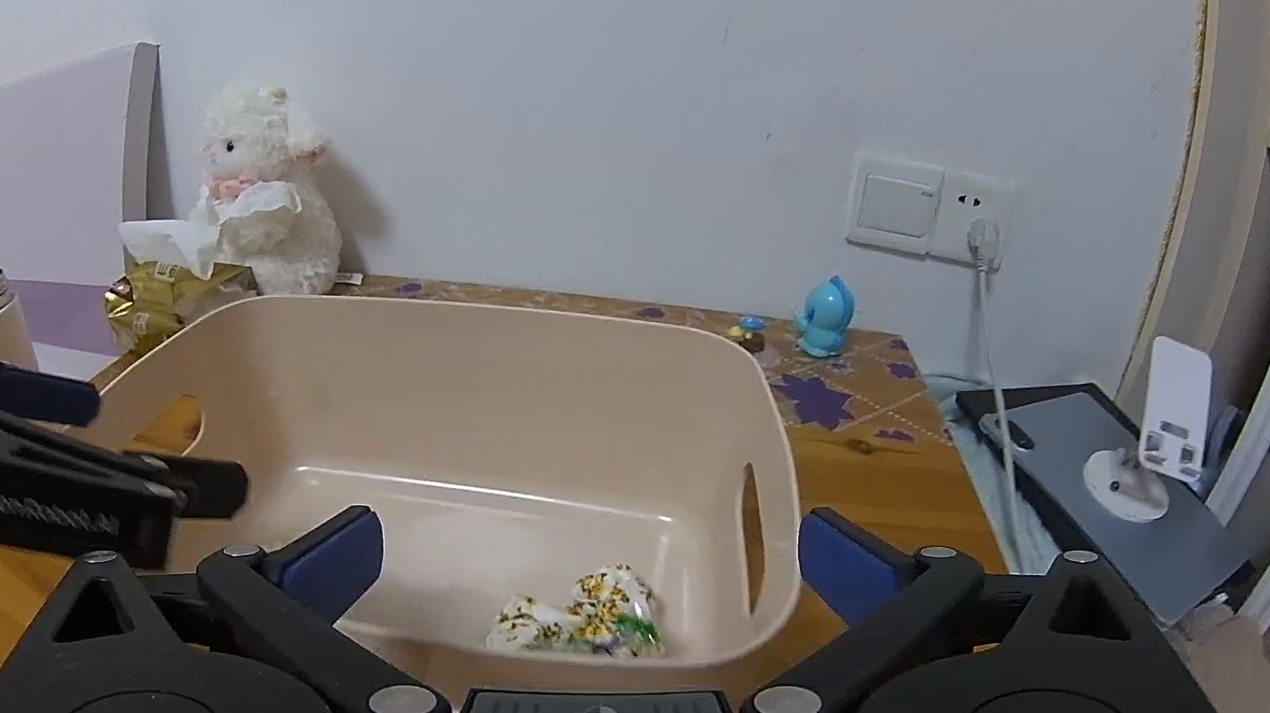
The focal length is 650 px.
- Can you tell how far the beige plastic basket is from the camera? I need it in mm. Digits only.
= 368
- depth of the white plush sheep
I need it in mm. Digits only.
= 542
